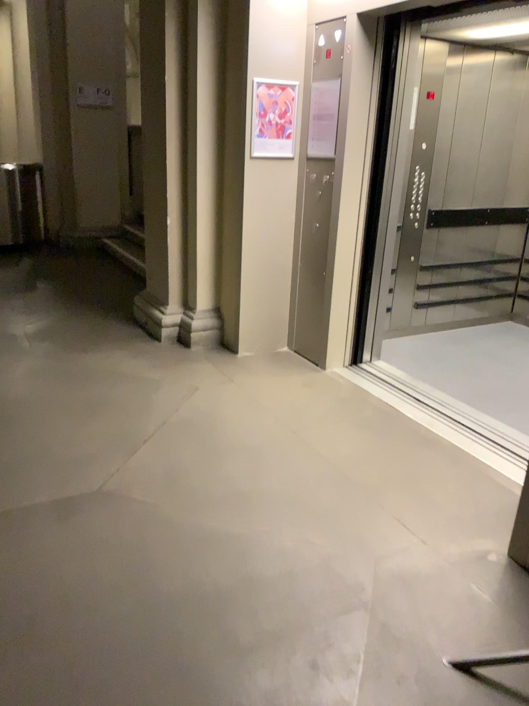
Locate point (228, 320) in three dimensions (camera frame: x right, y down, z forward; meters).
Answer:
(-0.25, -0.18, 4.16)

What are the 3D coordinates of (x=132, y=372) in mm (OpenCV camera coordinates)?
(-835, 172, 3750)

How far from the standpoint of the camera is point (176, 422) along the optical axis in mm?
3150

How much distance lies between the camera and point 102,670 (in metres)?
1.65

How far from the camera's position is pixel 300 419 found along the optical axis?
324cm

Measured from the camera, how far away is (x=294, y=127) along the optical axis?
3.74m

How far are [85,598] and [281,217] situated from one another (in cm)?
274

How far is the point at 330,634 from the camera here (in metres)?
1.82

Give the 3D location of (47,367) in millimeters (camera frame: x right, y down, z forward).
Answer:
(-1382, 137, 3758)

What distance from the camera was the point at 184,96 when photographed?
12.9 feet

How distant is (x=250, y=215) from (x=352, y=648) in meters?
2.82

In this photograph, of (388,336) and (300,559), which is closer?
(300,559)

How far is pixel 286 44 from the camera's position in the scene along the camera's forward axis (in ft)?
11.8

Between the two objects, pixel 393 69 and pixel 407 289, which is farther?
pixel 407 289

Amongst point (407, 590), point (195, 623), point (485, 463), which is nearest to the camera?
point (195, 623)

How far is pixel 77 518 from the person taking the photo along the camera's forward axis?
231 centimetres

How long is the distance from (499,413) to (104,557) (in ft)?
7.50

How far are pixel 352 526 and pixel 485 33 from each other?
2854mm

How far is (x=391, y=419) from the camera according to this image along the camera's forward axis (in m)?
3.27

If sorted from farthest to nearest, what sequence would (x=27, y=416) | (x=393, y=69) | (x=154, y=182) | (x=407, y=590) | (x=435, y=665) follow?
(x=154, y=182), (x=393, y=69), (x=27, y=416), (x=407, y=590), (x=435, y=665)

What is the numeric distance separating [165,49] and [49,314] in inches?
85.7

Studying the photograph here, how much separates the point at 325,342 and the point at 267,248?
0.75 meters
